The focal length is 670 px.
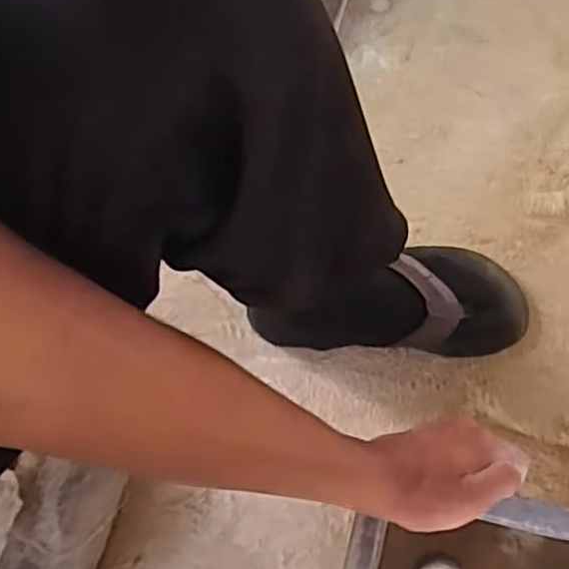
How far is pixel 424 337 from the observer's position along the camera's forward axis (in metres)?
0.60

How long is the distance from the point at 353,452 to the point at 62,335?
0.696 ft

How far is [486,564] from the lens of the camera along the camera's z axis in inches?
21.12

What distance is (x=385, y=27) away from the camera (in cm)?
80.2

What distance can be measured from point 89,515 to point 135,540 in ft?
0.21

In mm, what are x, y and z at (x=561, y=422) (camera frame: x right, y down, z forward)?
(256, 126, 601)

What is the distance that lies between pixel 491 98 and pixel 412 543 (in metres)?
0.47

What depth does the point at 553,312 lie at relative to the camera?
633 mm

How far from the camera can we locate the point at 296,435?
1.297 ft

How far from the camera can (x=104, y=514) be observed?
62.5 cm

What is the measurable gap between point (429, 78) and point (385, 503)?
50.0 cm

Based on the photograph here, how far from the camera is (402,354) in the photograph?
2.140 feet

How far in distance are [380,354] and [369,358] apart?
0.037 ft

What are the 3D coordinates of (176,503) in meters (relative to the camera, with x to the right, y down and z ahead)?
(-0.088, 0.189, 0.654)

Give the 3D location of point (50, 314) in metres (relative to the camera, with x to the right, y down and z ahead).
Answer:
(-0.087, 0.009, 0.287)

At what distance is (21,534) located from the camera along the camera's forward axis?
59.1cm

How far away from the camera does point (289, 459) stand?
1.290 feet
